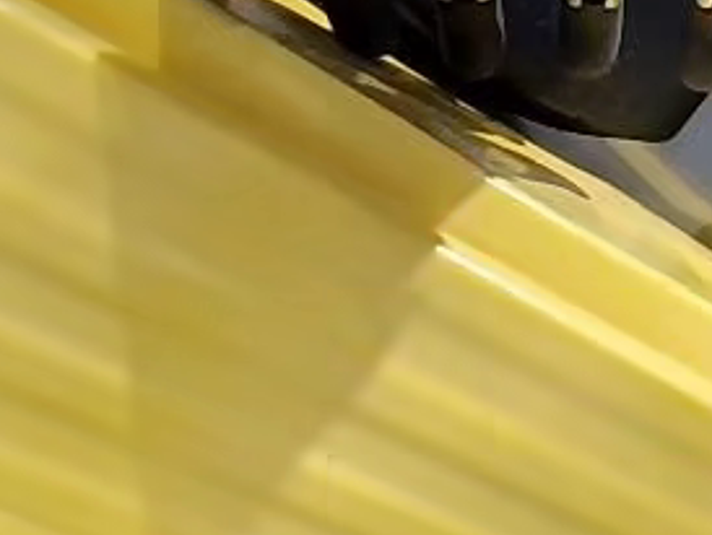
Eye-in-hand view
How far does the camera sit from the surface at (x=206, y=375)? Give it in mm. Roughly 98 mm
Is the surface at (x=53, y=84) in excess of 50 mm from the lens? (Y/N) Y
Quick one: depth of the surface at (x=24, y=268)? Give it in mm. Roughly 96 mm
